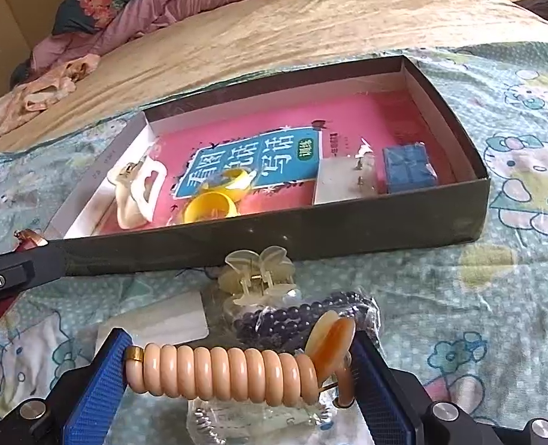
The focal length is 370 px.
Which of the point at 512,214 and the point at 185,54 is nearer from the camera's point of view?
the point at 512,214

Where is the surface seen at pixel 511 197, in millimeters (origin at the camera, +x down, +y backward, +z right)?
(-18, -201, 153)

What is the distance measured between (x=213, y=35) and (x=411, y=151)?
773 mm

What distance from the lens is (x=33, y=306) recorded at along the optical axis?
9.49 inches

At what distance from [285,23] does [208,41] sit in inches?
7.91

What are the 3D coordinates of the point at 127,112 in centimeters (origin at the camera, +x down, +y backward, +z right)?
(-17.1, -51.5, -22.1)

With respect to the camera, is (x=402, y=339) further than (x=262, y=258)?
No

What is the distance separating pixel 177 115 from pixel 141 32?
4.098ft

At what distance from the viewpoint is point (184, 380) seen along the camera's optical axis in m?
0.099

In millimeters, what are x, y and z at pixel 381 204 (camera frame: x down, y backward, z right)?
(-9, -178, 54)

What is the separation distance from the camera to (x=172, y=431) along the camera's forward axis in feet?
0.507

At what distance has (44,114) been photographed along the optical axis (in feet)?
2.744

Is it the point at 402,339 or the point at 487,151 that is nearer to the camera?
the point at 402,339

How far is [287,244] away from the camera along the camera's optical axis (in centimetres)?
20.3

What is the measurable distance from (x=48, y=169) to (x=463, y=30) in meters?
0.680

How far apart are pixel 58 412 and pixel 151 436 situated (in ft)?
0.356

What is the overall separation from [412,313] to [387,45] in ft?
1.473

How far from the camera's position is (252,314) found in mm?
173

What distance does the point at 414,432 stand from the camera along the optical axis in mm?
67

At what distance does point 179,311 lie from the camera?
199 mm

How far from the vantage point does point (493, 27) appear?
0.483 m

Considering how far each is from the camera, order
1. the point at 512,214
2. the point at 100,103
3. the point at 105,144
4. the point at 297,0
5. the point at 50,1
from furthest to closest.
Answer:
the point at 50,1 > the point at 297,0 > the point at 100,103 > the point at 105,144 > the point at 512,214

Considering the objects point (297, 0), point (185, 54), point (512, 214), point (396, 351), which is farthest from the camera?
point (297, 0)
